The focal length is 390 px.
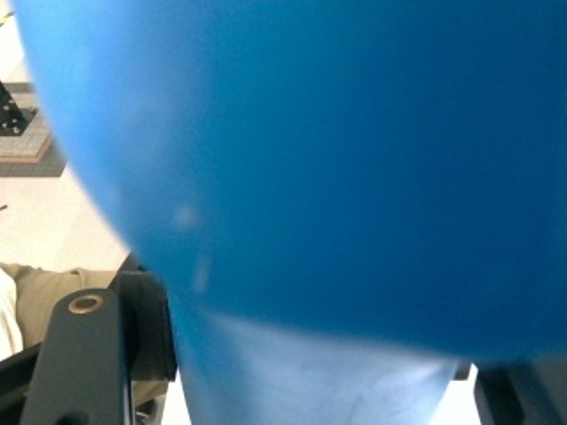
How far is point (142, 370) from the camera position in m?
0.08

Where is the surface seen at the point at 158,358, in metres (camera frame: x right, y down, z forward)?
(-0.027, 0.032, 0.082)

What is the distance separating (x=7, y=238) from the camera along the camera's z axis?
1185 millimetres

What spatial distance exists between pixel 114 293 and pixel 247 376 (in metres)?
0.03

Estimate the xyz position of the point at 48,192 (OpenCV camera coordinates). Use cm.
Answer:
(-85.4, -7.4, 132.5)

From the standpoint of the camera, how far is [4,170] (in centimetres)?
139.3

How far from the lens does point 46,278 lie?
42.3cm

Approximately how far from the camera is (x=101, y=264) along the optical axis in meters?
1.12

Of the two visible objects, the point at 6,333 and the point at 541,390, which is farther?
the point at 6,333

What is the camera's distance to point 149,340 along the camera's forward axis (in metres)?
0.08

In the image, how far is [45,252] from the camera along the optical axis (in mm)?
1149

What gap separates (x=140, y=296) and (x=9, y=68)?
7.990ft

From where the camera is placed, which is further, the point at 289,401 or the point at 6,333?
the point at 6,333

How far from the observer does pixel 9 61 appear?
194.8 centimetres

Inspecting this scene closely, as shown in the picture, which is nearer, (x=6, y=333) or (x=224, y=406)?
(x=224, y=406)

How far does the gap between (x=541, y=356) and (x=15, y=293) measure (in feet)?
1.47

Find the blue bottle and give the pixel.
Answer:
(333, 160)

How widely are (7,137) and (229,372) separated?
1888 millimetres
